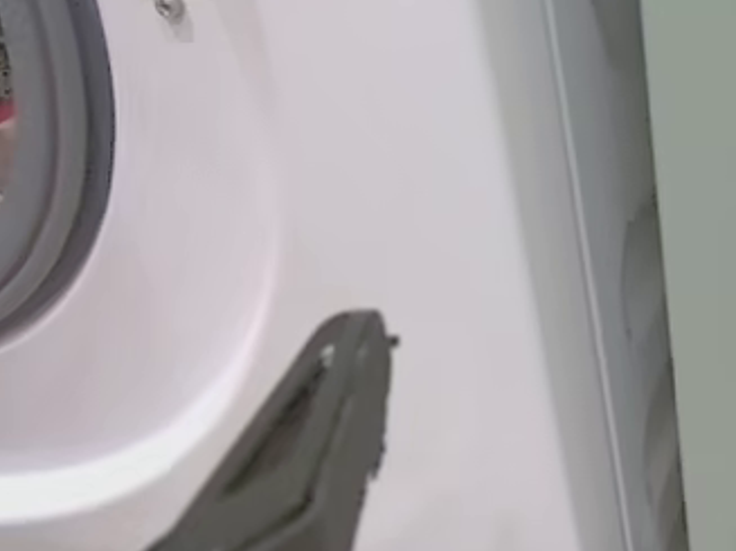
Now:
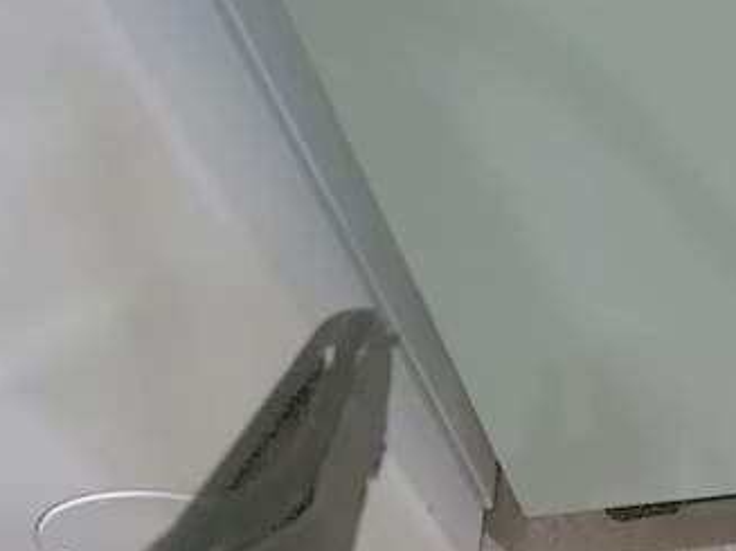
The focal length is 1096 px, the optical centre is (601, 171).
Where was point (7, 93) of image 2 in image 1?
[441, 383]
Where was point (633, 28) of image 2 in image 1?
out of view
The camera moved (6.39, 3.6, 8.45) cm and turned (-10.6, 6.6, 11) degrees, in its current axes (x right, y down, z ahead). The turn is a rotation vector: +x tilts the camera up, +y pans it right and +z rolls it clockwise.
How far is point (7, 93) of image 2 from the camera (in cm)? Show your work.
In image 1: (441, 383)
Lens distortion: small
With the camera's turn undone = (441, 383) rotated by (10.6, -6.6, -11) degrees = (339, 220)
Parallax in x = 339 - 7 = 332 px
Pixels from centre = 339 - 601 = -262 px
Depth = (focal length · move right - pixels from centre · move ahead) / parallax = (1096 · 6.39 - (-262) · 8.45) / 332 = (7003.44 - (-2213.9)) / 332 = 9217.34 / 332 = 27.8 cm
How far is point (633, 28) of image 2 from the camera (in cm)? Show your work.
In image 1: out of view, so can't triangulate
Depth ≈ 26.9 cm
